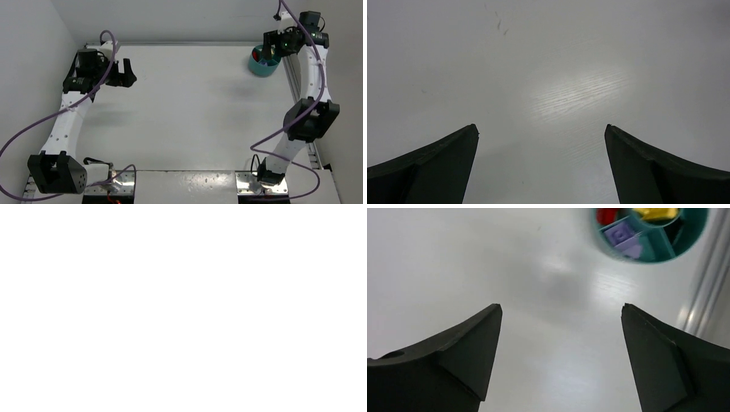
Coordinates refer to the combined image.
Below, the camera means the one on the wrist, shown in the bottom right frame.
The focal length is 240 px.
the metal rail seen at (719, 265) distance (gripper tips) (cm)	36.8
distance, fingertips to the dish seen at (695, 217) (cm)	26.9
